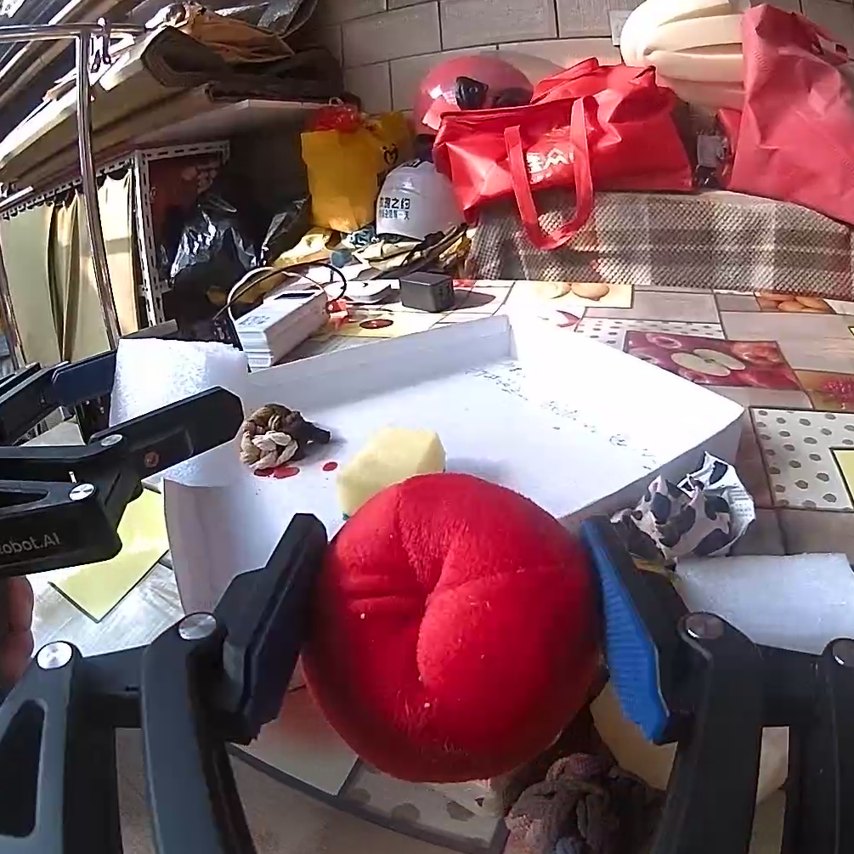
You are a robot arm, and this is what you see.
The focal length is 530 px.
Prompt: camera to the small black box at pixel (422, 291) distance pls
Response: 0.635 metres

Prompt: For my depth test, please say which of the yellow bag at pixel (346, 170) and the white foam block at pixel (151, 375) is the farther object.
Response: the yellow bag

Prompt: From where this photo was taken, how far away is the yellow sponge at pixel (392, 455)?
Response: 0.274 metres

